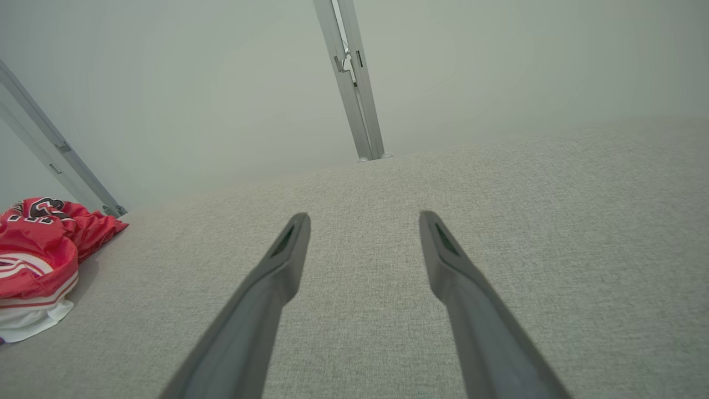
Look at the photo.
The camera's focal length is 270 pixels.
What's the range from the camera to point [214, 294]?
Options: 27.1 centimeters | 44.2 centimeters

27.1 centimeters

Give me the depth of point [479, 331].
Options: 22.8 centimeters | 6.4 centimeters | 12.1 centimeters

6.4 centimeters

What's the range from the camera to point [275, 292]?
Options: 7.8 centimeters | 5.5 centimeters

7.8 centimeters

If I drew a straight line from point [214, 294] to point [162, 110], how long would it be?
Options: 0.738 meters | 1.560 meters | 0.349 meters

0.738 meters

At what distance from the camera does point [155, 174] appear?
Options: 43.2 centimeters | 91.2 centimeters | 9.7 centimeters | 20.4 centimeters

91.2 centimeters

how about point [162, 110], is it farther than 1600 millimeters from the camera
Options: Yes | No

No

